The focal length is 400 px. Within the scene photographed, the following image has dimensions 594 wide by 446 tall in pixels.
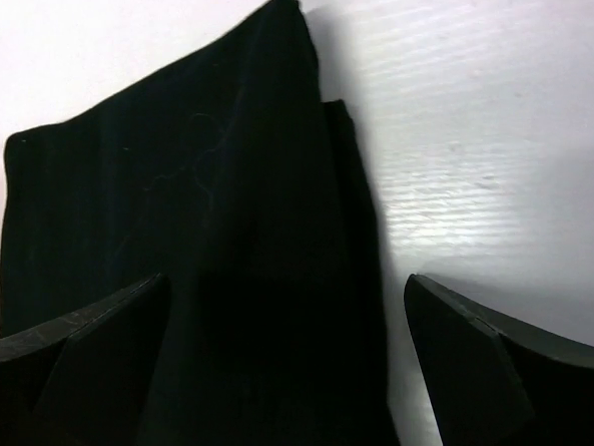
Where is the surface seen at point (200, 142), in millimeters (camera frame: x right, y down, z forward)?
(-47, -39, 192)

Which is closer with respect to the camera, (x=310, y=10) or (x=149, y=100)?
(x=310, y=10)

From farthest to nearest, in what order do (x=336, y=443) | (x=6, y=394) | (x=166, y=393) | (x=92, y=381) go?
(x=166, y=393) > (x=336, y=443) > (x=92, y=381) > (x=6, y=394)

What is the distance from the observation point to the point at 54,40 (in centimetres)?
27.8

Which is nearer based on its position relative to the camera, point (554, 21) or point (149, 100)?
point (554, 21)

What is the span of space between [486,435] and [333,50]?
0.476 feet

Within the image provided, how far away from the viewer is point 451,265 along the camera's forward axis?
0.470 ft

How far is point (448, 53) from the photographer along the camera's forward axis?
0.142m

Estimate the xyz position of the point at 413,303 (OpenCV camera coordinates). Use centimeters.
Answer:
(4.1, 2.8, 13.8)

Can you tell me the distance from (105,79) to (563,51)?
0.791 ft

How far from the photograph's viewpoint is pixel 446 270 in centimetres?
14.4

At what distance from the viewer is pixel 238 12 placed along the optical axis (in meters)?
0.190

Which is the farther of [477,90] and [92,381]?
[477,90]

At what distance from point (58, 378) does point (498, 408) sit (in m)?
0.091

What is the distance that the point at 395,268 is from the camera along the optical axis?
154 mm

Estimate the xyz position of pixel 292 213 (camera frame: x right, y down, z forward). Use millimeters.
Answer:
(-2, -4, 155)

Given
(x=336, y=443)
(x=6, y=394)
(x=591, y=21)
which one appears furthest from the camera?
(x=336, y=443)

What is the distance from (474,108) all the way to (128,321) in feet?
0.434

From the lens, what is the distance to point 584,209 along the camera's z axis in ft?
0.404

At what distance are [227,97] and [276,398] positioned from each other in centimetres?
13.5

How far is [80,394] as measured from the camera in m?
0.086

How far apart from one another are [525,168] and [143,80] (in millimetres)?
191

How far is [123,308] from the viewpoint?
10.8 centimetres
